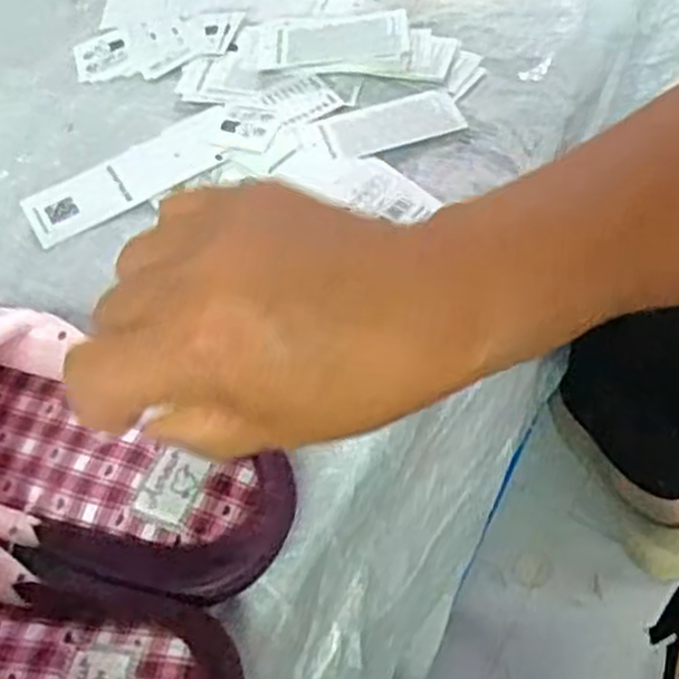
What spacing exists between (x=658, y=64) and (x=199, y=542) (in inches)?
21.28

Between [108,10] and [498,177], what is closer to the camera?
[498,177]

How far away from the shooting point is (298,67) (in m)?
0.512

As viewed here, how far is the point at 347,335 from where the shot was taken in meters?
0.253

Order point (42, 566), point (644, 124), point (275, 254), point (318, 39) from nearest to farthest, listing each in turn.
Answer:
point (275, 254) < point (644, 124) < point (42, 566) < point (318, 39)

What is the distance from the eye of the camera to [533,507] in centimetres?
87.9

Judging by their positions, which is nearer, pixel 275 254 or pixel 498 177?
pixel 275 254

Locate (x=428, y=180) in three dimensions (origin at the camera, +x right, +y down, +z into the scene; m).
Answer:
(0.050, -0.089, 0.463)

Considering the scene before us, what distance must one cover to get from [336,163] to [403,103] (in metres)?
0.062

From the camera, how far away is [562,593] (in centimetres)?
85.9

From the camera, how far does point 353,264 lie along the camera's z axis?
25.6 cm

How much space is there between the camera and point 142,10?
0.572 m

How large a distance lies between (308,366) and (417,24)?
357 mm

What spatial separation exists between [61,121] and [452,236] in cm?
33.5

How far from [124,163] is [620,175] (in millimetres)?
308

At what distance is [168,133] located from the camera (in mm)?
499

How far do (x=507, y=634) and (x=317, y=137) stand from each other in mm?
567

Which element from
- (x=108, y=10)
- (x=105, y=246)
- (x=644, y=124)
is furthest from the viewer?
(x=108, y=10)

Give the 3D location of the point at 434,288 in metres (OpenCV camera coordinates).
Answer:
(0.030, -0.016, 0.260)

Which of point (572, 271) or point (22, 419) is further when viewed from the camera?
point (22, 419)

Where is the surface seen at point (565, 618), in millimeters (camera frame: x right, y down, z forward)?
(224, 272, 851)

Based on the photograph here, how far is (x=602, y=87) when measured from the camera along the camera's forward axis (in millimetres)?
525

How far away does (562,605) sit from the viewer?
85.4 cm
